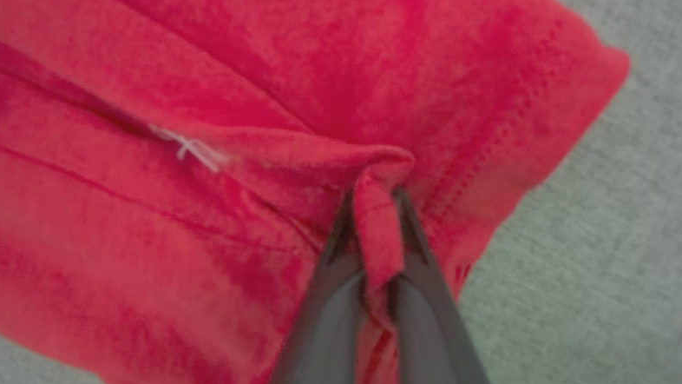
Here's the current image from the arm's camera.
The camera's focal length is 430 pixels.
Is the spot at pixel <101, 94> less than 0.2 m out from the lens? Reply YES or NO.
YES.
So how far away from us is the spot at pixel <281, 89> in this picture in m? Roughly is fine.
Around 0.09 m.
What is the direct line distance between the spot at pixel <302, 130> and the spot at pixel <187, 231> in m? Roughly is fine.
Around 0.03 m.
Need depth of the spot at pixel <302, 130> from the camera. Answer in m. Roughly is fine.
Around 0.09 m.
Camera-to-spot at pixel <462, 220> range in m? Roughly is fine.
Around 0.10 m.
